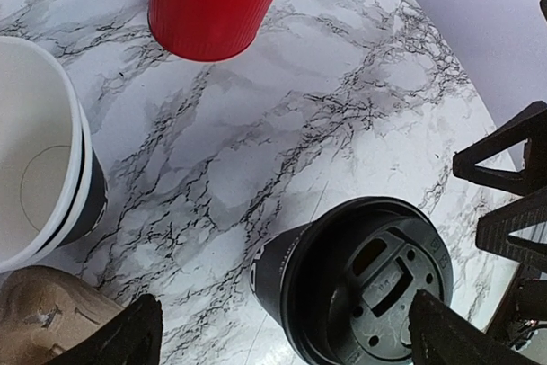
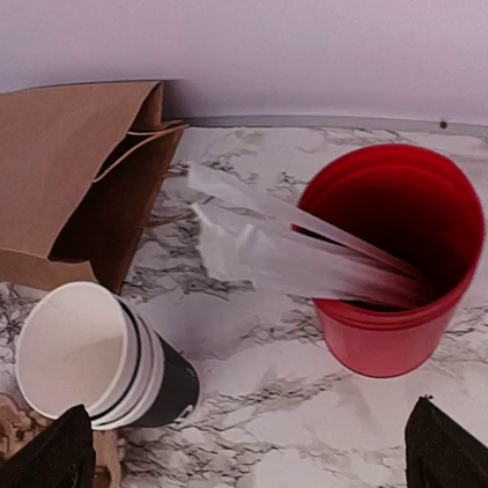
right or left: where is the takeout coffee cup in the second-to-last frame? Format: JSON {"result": "left"}
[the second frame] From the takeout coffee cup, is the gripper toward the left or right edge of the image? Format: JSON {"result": "right"}
